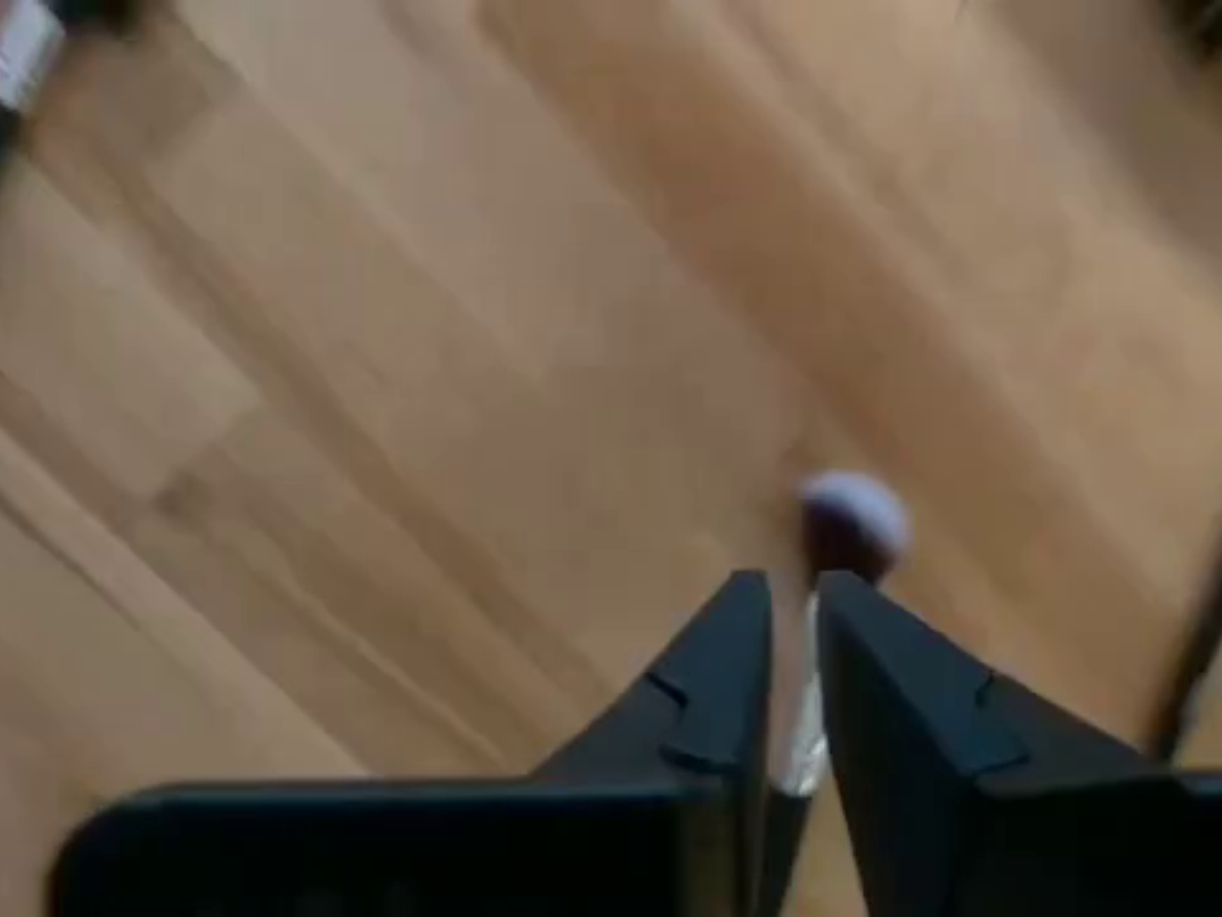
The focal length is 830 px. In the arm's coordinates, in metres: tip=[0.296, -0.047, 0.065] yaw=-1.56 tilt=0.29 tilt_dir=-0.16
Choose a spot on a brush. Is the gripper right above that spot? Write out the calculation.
Brush: pixel (851, 526)
Going straight down, the gripper lands at: (751, 516)
Error right in the picture ~ 0.024 m
Error up in the picture ~ -0.002 m
Picture right, in the arm's axes = (cos(yaw), sin(yaw)) = (cos(-1.56), sin(-1.56)) = (0.011, -1.000)
Picture up, in the arm's axes = (-sin(yaw), cos(yaw)) = (1.000, 0.011)
Move = error right * picture right + error up * picture up = 0.024 * (0.011, -1.000) + (-0.002) * (1.000, 0.011) = (-0.002, -0.024) m
Goal = tip + move = (0.296, -0.047) + (-0.002, -0.024) = (0.294, -0.071) m
Distance to move = sqrt((-0.002)**2 + (-0.024)**2) = 0.024 m
Lined up (within 0.02 m)? 0.024 >= 0.02, so no
